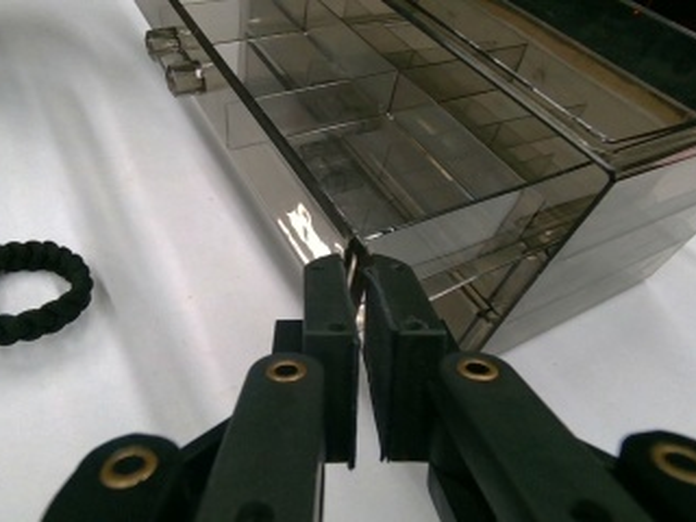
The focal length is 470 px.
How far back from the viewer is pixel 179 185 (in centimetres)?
23.5

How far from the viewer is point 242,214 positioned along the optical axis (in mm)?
231

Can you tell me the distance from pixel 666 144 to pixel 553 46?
14.9cm

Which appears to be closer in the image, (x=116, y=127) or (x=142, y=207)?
(x=142, y=207)

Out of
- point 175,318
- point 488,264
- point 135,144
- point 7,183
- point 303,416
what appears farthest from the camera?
point 135,144

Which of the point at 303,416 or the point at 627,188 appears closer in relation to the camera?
the point at 303,416

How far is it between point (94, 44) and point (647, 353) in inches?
14.61

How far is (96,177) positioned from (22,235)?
47 millimetres

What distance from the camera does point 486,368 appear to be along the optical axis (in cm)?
7.2

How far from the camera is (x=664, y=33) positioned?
0.719ft

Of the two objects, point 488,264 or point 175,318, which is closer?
point 488,264

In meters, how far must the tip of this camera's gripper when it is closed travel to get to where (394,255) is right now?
0.014

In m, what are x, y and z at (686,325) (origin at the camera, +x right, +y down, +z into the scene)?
(0.163, 0.031, 0.240)

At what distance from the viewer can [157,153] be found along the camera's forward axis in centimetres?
24.7

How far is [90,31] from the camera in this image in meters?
0.318

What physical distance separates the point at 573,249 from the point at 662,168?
31 mm

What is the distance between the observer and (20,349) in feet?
0.538

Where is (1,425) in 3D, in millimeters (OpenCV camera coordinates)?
(-115, 54, 146)

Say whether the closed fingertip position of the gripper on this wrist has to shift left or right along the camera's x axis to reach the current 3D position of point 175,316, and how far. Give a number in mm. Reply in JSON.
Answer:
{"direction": "left", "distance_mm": 71}

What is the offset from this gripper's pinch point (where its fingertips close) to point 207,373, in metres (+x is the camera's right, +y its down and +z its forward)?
(-0.053, 0.033, 0.060)

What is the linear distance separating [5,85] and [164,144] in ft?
0.352

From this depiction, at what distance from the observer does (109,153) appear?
241 millimetres

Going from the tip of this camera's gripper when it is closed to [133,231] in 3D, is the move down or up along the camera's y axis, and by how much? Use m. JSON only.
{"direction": "up", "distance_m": 0.022}

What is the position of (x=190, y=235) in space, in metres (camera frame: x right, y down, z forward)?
(-0.074, -0.012, 0.215)

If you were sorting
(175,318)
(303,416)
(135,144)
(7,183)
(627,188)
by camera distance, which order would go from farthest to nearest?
(135,144)
(7,183)
(175,318)
(627,188)
(303,416)

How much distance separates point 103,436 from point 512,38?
0.279m

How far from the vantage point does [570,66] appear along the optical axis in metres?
0.253
